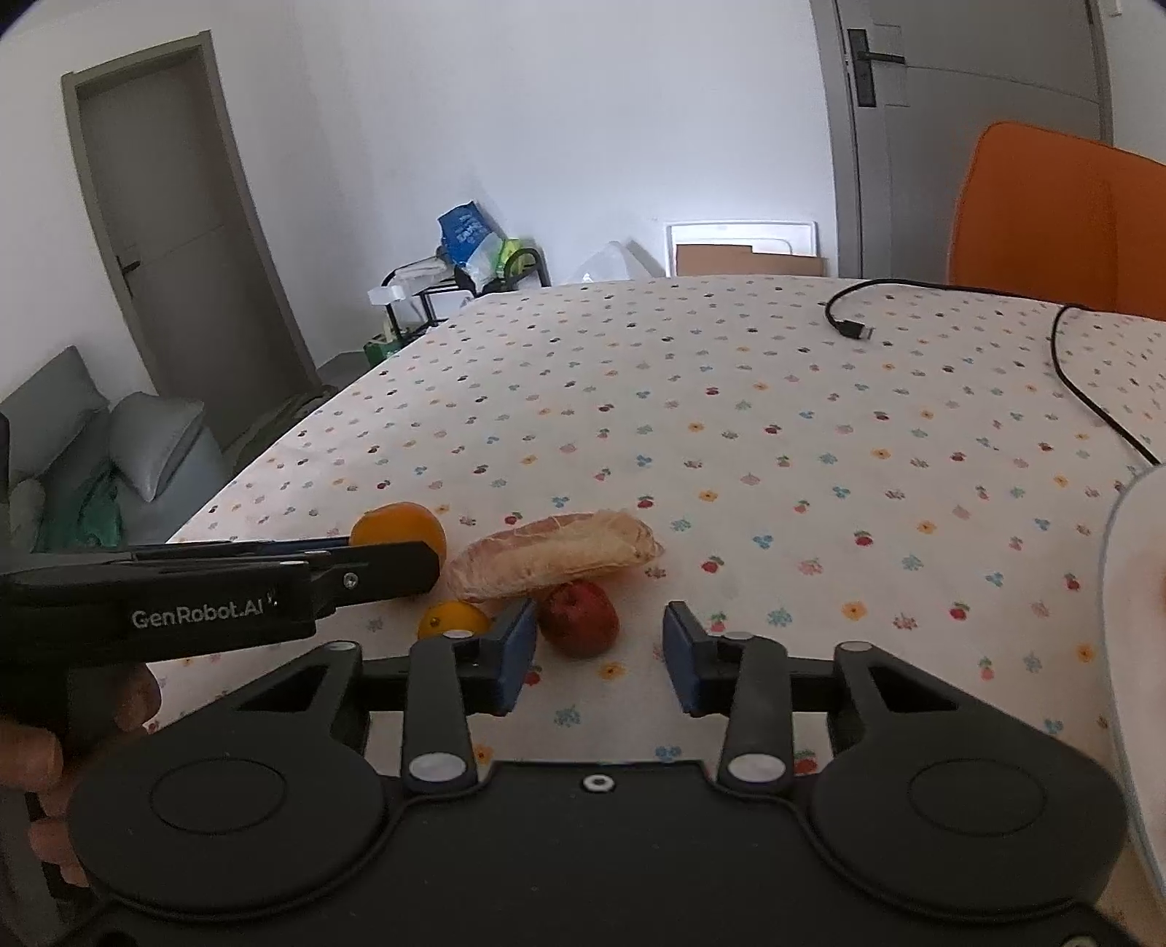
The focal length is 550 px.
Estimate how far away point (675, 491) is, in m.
0.224
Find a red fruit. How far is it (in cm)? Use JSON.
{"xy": [578, 618], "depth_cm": 16.1}
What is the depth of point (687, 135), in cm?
135.1
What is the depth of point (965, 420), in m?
0.221
